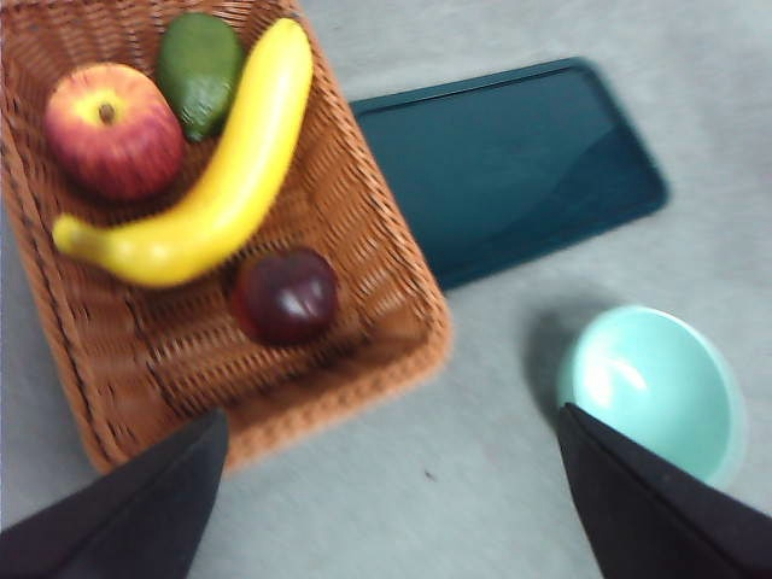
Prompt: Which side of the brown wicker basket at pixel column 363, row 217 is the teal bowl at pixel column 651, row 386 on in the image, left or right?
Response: right

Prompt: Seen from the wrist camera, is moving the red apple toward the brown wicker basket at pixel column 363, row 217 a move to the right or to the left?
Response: right

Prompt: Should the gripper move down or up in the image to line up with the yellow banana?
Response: up

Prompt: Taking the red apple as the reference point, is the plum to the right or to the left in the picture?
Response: right

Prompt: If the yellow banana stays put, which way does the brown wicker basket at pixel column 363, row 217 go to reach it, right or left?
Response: left

